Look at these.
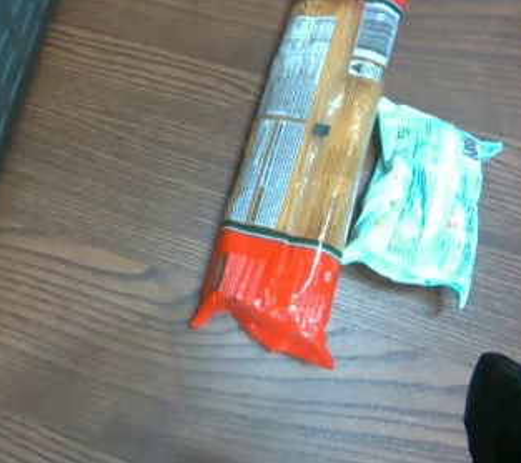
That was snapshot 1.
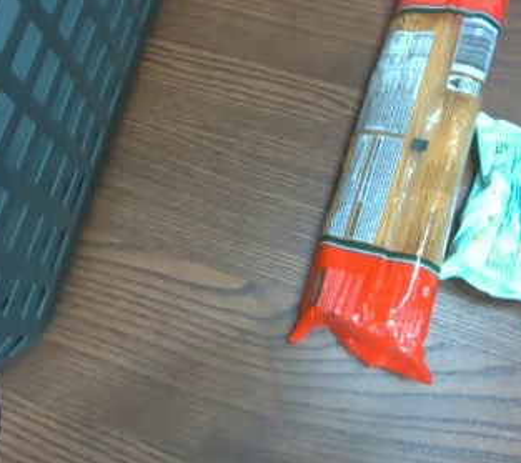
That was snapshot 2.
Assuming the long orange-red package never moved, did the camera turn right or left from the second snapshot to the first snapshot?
Right
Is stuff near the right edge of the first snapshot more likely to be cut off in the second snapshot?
Yes
